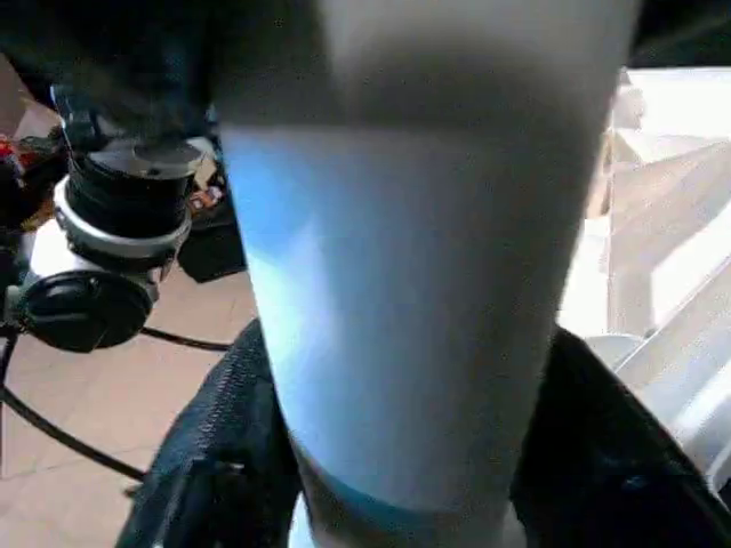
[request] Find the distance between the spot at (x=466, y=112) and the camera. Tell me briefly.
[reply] About 1.5 inches.
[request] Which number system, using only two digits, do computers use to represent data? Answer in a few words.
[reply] The binary system
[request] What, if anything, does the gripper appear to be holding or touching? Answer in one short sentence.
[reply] It appears to be holding a smooth, pale, tapered object.
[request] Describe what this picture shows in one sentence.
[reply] A smooth, pale, tapered object fills the middle of the view between dark gripper parts, with a jointed black and silver mechanism and a cable over a tiled floor on the left and pale, box-like surfaces on the right.
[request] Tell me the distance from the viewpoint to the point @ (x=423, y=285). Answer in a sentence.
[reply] It's roughly 1.9 inches from the lens.
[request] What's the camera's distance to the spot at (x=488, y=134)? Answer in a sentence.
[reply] Its depth is about 1.5 inches.
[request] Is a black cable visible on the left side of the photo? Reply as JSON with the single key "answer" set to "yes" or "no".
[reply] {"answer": "yes"}
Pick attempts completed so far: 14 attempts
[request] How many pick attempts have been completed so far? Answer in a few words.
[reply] 14 attempts
